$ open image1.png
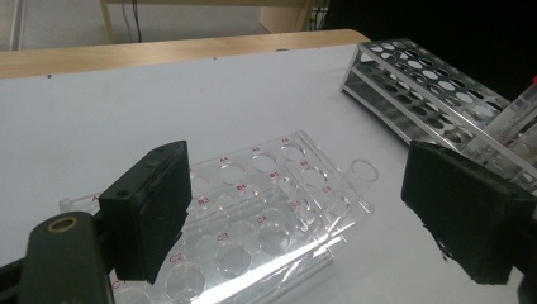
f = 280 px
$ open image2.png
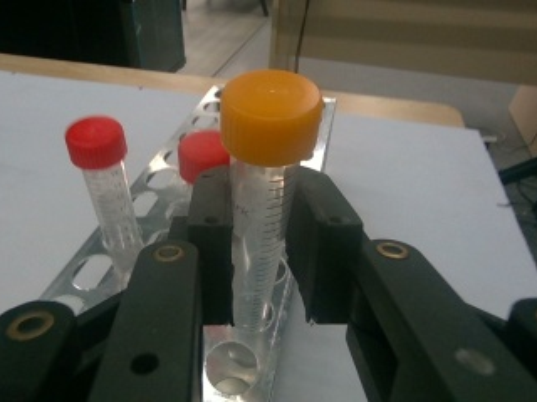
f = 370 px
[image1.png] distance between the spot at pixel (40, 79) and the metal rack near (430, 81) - 433 mm
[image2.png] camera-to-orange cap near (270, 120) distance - 60 mm
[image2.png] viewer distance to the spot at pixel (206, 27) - 2954 mm
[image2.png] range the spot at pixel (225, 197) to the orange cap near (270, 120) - 30 mm
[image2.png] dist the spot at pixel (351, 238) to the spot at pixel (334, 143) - 318 mm
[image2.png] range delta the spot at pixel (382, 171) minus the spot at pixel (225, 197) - 267 mm
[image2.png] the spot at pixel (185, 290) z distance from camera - 62 mm
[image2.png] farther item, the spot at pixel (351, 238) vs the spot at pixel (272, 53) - The spot at pixel (272, 53)
